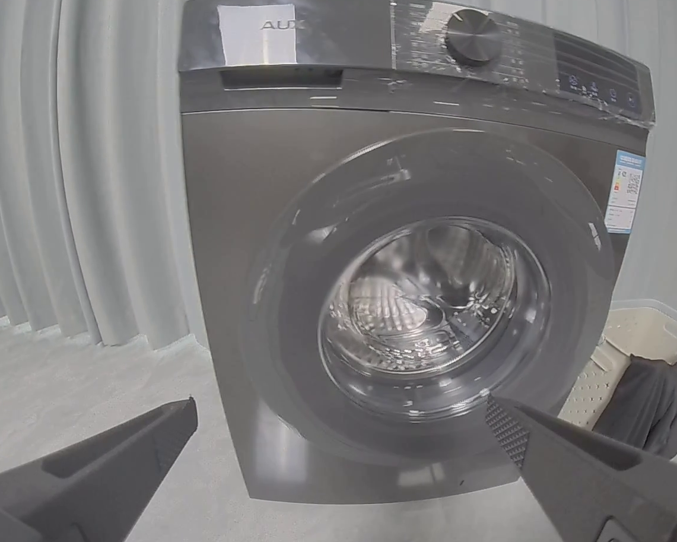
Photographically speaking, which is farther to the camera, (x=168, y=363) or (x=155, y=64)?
(x=168, y=363)

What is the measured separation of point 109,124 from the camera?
70.8cm

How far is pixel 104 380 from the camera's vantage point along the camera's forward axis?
0.834m

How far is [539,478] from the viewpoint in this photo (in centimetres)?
6.9

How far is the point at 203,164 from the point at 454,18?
0.299 metres

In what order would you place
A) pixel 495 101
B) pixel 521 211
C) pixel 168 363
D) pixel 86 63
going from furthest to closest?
pixel 168 363, pixel 86 63, pixel 521 211, pixel 495 101

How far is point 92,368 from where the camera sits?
2.854 ft

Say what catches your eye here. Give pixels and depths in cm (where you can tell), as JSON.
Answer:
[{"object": "washer", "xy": [413, 147], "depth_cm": 27.0}, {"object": "basket", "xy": [636, 329]}]

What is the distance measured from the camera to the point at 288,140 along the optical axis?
0.291m

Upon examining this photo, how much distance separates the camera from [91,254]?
0.842 metres

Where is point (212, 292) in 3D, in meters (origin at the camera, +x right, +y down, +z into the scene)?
(-0.154, 0.028, 0.362)

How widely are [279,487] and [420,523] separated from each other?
30.3cm

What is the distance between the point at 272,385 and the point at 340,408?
108 mm

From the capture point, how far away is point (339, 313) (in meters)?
0.390

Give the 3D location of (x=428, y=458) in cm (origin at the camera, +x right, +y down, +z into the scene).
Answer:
(14.2, 29.8, 43.9)

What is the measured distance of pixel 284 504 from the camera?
0.570 m

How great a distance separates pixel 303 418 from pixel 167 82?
888 mm

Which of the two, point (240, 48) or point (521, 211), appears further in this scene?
point (521, 211)
